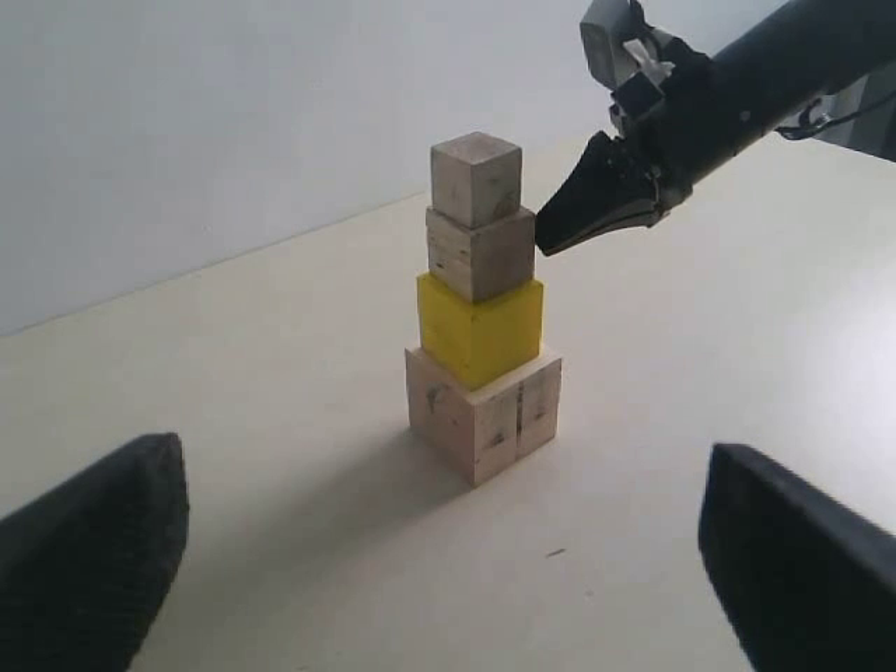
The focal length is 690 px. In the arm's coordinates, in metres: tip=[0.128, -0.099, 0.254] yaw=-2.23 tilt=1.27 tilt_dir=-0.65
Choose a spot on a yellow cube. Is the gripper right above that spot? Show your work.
Yellow cube: at (480, 342)
Going straight down, the gripper lands: below the picture
Error right in the picture ~ 0.016 m
Error up in the picture ~ 0.249 m
Picture right, in the arm's axes = (cos(yaw), sin(yaw)) = (cos(-2.23), sin(-2.23)) = (-0.612, -0.790)
Picture up, in the arm's axes = (-sin(yaw), cos(yaw)) = (0.790, -0.612)
Move = error right * picture right + error up * picture up = 0.016 * (-0.612, -0.790) + 0.249 * (0.790, -0.612) = (0.187, -0.165) m
New position = tip + move = (0.128, -0.099) + (0.187, -0.165) = (0.315, -0.264) m
Distance to move = sqrt(0.187**2 + (-0.165)**2) = 0.249 m
Lined up (within 0.02 m)? 0.249 >= 0.02, so no
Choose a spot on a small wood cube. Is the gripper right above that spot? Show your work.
Small wood cube: at (478, 168)
Going straight down, the gripper lands: below the picture
Error right in the picture ~ 0.015 m
Error up in the picture ~ 0.275 m
Picture right, in the arm's axes = (cos(yaw), sin(yaw)) = (cos(-2.23), sin(-2.23)) = (-0.612, -0.790)
Picture up, in the arm's axes = (-sin(yaw), cos(yaw)) = (0.790, -0.612)
Move = error right * picture right + error up * picture up = 0.015 * (-0.612, -0.790) + 0.275 * (0.790, -0.612) = (0.208, -0.180) m
New position = tip + move = (0.128, -0.099) + (0.208, -0.180) = (0.336, -0.279) m
Distance to move = sqrt(0.208**2 + (-0.180)**2) = 0.275 m
Lined up (within 0.02 m)? 0.275 >= 0.02, so no
